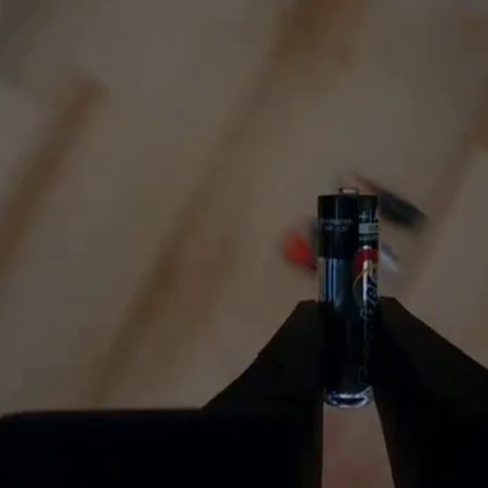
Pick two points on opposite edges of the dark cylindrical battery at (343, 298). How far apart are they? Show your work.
Real size ≈ 1.3 cm
Opposite edges: (319, 298), (378, 298)
Apparent size = 378 - 319 = 59 px
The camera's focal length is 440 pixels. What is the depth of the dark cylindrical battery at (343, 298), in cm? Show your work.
Distance = focal length × real size / apparent size = 440 × 1.3 / 59 = 9.7 cm
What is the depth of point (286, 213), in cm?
25.2
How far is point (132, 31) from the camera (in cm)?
24.1
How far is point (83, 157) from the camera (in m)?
0.236
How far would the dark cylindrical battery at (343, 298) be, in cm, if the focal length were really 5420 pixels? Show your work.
Distance = focal length × real size / apparent size = 5420 × 1.3 / 59 = 119.4 cm
